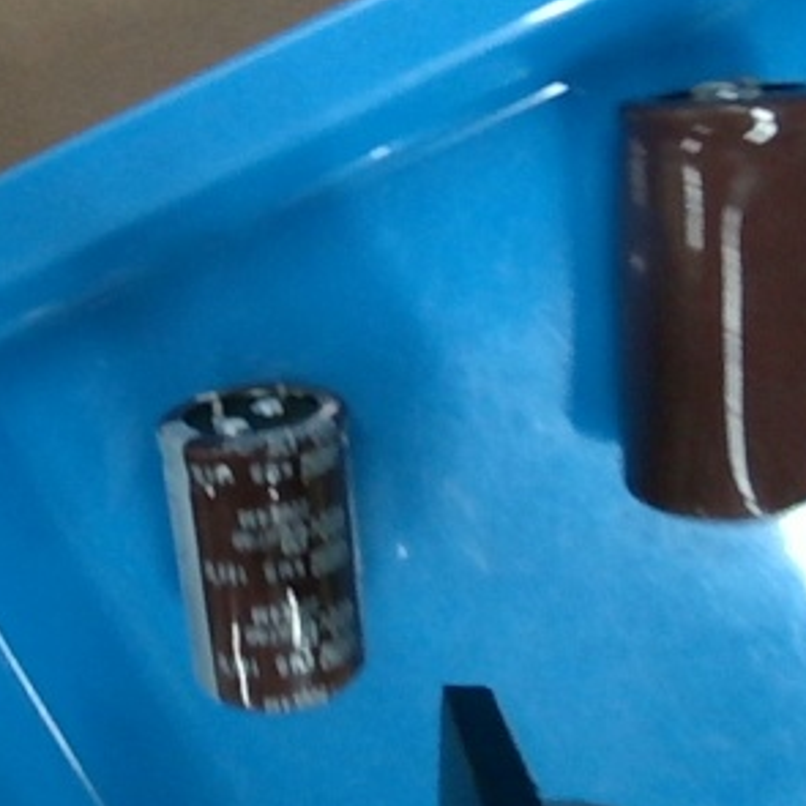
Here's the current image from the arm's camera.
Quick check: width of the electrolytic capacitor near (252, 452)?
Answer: 2.7 centimeters
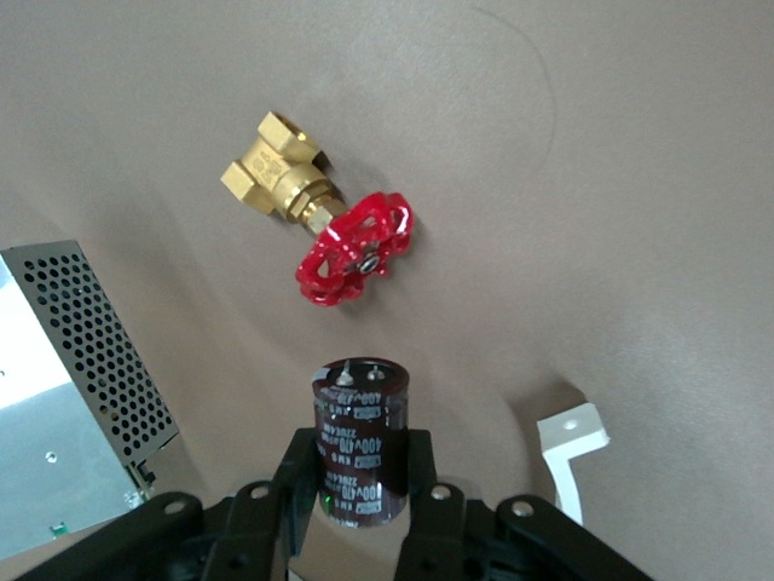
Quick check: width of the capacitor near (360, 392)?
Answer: 2.8 centimeters
